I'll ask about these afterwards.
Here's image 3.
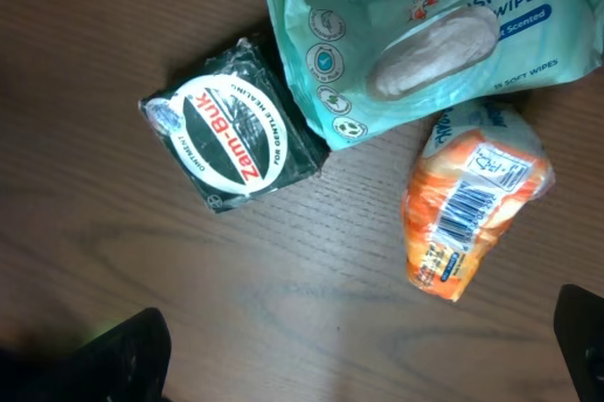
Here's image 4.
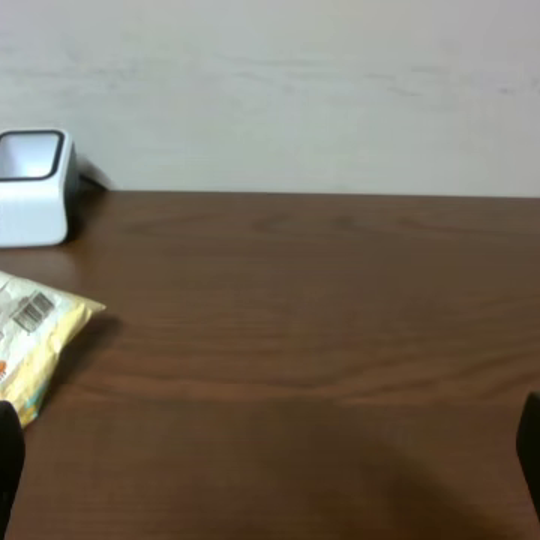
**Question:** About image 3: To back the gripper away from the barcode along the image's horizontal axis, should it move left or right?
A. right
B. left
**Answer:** B. left

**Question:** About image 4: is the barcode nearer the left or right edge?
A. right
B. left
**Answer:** B. left

